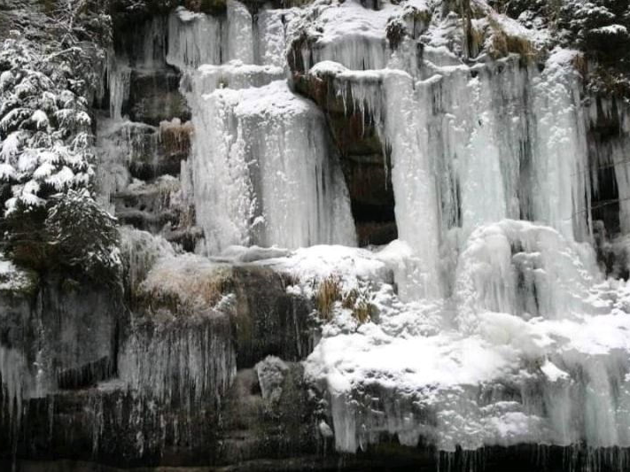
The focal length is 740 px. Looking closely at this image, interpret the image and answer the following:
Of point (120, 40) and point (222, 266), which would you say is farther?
point (120, 40)

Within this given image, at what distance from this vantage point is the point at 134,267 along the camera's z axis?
10.3 m

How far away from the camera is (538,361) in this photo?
9888mm

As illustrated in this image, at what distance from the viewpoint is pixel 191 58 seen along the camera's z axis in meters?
13.5

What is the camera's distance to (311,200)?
11.9 meters

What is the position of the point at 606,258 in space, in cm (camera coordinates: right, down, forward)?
(458, 35, 1183)

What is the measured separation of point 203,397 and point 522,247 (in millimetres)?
4960

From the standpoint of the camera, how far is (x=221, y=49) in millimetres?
13638

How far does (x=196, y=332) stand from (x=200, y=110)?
4532mm

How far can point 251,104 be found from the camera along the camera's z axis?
1251 centimetres

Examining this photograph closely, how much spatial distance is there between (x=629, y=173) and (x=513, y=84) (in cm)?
233

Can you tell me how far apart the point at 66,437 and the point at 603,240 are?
28.4 feet

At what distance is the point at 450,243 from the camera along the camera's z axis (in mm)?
11307

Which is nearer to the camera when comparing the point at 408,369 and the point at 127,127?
the point at 408,369

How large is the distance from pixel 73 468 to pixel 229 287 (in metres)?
3.23

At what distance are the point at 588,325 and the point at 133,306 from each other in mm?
6238

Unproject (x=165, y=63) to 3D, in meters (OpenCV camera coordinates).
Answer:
(-2.78, -3.21, 13.66)

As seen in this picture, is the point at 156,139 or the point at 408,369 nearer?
the point at 408,369

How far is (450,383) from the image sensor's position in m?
9.77

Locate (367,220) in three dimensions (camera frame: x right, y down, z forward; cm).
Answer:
(89, -27, 1272)

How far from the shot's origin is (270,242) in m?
11.7
